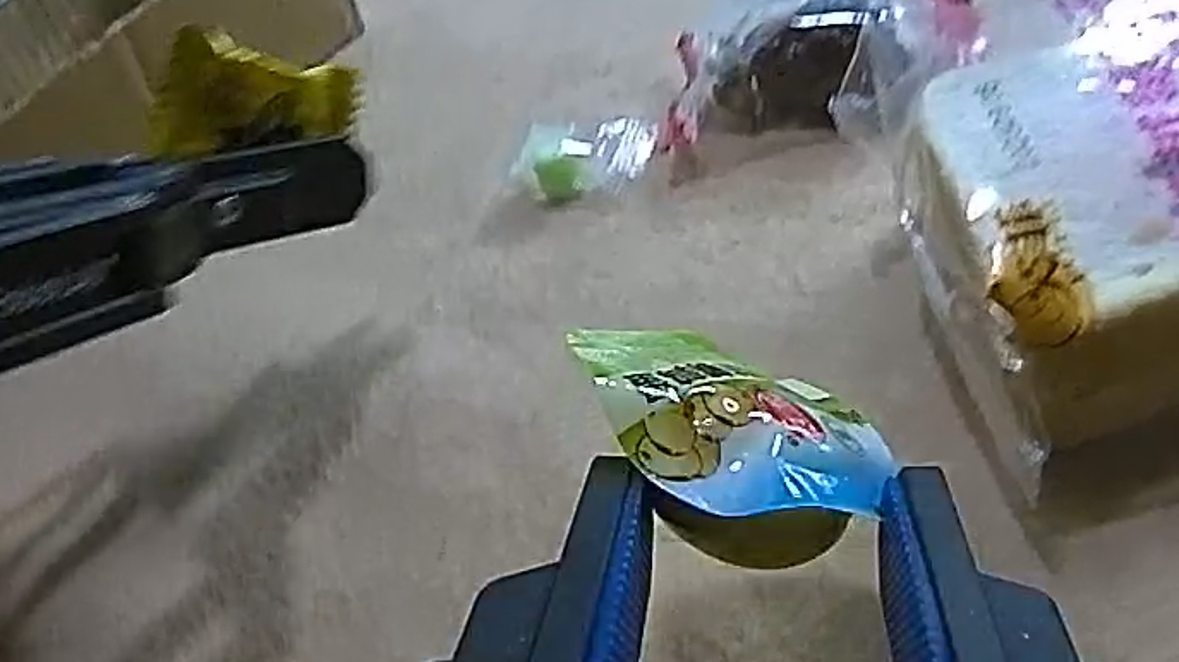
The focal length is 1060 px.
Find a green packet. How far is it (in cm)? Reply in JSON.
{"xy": [761, 470], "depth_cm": 11.4}
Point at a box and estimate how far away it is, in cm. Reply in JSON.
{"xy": [74, 74], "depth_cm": 28.1}
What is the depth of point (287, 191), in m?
0.195
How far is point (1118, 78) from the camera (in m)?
0.186
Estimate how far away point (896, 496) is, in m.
0.109
